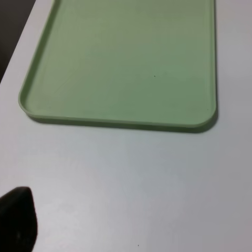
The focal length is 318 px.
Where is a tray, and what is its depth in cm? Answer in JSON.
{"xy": [126, 63], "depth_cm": 48.2}
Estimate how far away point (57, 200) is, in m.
0.372
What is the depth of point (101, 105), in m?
0.441
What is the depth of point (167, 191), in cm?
37.6
